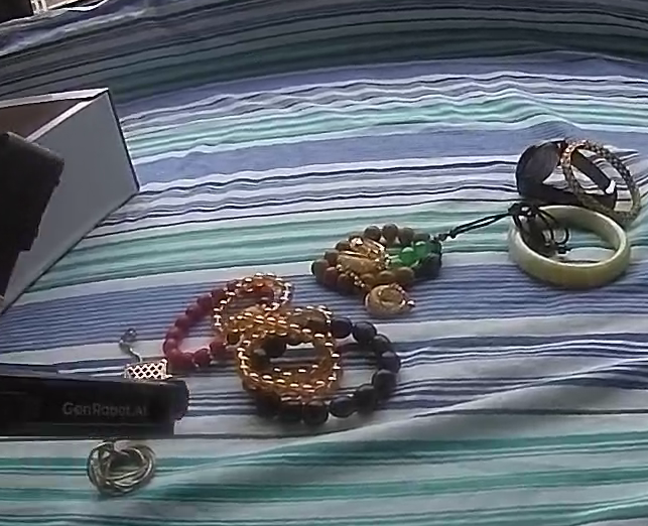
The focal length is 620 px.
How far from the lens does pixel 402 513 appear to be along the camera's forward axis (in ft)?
0.79

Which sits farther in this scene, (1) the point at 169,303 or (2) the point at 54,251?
(2) the point at 54,251

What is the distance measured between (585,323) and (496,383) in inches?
2.63

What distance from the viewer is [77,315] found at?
40.3 centimetres

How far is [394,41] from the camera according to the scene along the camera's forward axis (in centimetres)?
71.6

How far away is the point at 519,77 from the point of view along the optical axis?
63.0cm

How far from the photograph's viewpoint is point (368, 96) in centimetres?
62.8

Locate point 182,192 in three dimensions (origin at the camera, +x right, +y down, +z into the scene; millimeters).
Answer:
(-119, -62, 515)

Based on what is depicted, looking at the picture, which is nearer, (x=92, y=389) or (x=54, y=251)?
(x=92, y=389)

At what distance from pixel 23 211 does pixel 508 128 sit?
43.5 cm

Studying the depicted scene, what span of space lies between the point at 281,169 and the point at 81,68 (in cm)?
44.2

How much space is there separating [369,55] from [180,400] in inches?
23.29

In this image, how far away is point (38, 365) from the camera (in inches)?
14.48

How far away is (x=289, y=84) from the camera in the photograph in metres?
0.69

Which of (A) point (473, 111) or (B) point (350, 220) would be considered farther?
(A) point (473, 111)

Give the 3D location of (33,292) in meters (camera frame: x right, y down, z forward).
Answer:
(-0.225, 0.012, 0.443)

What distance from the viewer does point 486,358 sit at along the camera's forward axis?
0.30 m

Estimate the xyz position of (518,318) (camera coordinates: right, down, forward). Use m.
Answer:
(0.106, 0.029, 0.326)

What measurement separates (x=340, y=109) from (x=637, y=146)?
283mm

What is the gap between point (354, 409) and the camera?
28.5cm

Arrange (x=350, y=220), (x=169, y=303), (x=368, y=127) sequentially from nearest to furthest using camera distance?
(x=169, y=303)
(x=350, y=220)
(x=368, y=127)

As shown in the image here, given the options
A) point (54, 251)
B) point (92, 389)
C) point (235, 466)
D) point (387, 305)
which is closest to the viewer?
point (92, 389)

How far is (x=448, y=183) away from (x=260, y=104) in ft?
0.92
